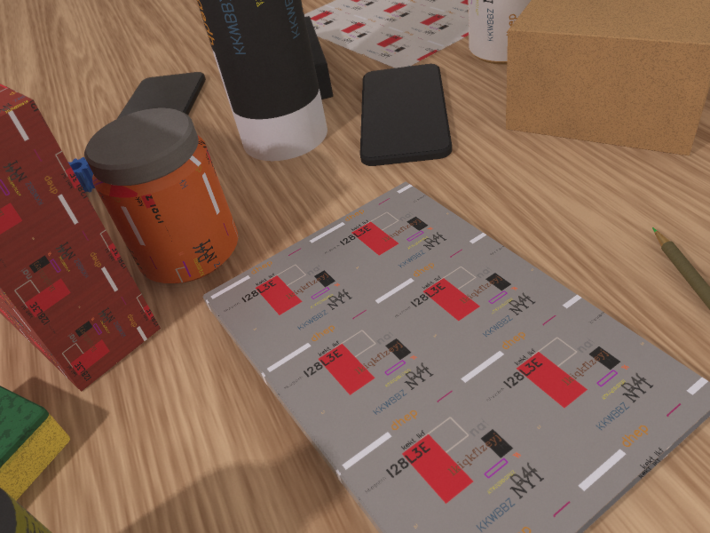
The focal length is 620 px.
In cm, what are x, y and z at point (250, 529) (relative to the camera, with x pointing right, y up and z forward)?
(-4.9, -12.4, 29.1)

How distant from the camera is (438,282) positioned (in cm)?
37.6

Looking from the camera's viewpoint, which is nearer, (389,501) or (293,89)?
(389,501)

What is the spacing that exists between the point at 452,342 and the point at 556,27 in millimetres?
247

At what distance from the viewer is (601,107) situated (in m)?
0.450

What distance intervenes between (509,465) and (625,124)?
0.285 metres

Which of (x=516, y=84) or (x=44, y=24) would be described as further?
(x=44, y=24)

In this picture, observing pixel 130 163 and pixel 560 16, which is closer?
pixel 130 163

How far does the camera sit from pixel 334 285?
387 mm

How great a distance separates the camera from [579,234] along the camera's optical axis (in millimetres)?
402

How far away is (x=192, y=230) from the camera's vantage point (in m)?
0.394

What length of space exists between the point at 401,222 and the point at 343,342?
10.8cm

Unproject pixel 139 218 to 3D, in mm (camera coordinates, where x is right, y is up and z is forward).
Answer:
(-132, 30, 378)

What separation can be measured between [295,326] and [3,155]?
0.174 m

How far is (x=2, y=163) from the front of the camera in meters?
0.285

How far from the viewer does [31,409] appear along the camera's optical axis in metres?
0.323

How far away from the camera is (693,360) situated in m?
0.321
